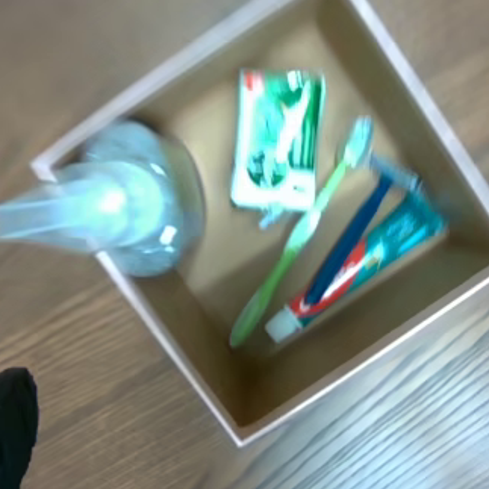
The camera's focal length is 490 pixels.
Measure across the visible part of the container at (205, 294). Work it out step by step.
Actual size ≈ 19.1 cm
Opposite edges: (178, 54), (388, 352)
Apparent size = sqrt((388 - 178)^2 + (352 - 54)^2) = 365 px
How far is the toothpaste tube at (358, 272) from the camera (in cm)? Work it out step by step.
Actual size ≈ 14.6 cm
Opposite edges: (281, 342), (431, 207)
Apparent size = sqrt((431 - 281)^2 + (342 - 207)^2) = 202 px
Depth = focal length * actual size / apparent size = 490 * 14.6 / 202 = 35.4 cm
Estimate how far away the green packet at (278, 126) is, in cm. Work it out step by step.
Actual size ≈ 8.7 cm
Opposite edges: (273, 206), (283, 74)
Apparent size = sqrt((283 - 273)^2 + (206 - 74)^2) = 132 px
Depth = focal length * actual size / apparent size = 490 * 8.7 / 132 = 32.3 cm
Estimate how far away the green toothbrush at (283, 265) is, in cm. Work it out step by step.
Actual size ≈ 19.1 cm
Opposite edges: (235, 347), (370, 123)
Apparent size = sqrt((370 - 235)^2 + (347 - 123)^2) = 262 px
Depth = focal length * actual size / apparent size = 490 * 19.1 / 262 = 35.7 cm
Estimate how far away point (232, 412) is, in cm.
27.6
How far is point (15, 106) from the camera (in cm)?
34.7
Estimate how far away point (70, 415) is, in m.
0.366
